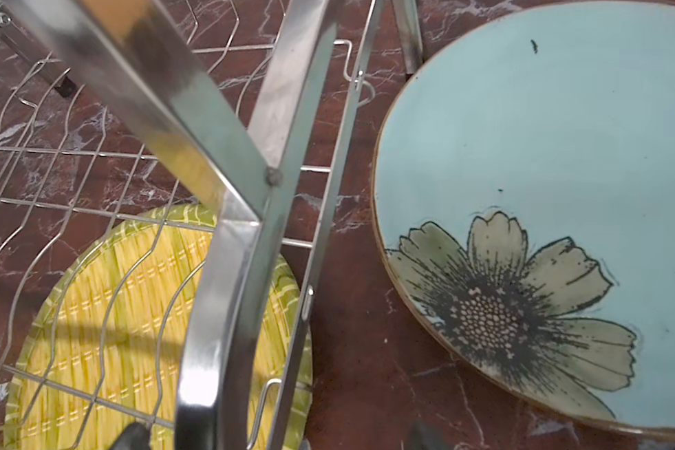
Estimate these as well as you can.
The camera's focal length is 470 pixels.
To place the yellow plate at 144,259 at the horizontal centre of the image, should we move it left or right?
right
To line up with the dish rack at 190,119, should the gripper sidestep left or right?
left
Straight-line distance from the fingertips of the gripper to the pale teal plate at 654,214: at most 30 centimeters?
yes
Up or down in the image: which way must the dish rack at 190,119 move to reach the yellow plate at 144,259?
down
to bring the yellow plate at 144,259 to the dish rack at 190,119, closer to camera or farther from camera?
closer
